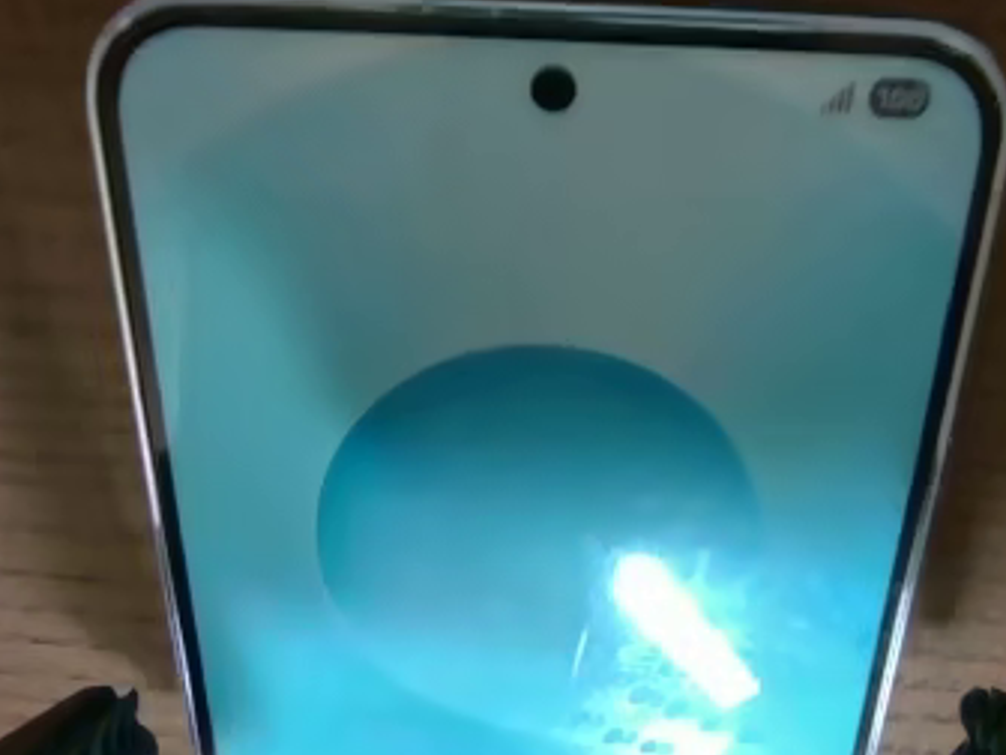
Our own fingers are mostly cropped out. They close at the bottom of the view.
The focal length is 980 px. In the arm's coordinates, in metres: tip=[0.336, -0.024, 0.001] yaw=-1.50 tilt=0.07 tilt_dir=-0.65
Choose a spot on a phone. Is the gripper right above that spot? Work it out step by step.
Phone: at (549, 250)
Going straight down, the gripper lands at: (562, 721)
Gap right in the picture ≈ -0.001 m
Gap up in the picture ≈ 0.048 m
Picture right, in the arm's axes = (cos(yaw), sin(yaw)) = (cos(-1.50), sin(-1.50)) = (0.071, -0.997)
Picture up, in the arm's axes = (-sin(yaw), cos(yaw)) = (0.997, 0.071)
Move = gap right × picture right + gap up × picture up = -0.001 × (0.071, -0.997) + 0.048 × (0.997, 0.071) = (0.048, 0.004) m
Target = tip + move = (0.336, -0.024) + (0.048, 0.004) = (0.384, -0.020) m
Distance to move = √(0.048² + 0.004²) = 0.048 m
Lined up (within 0.02 m)? 0.048 ≥ 0.02, so no
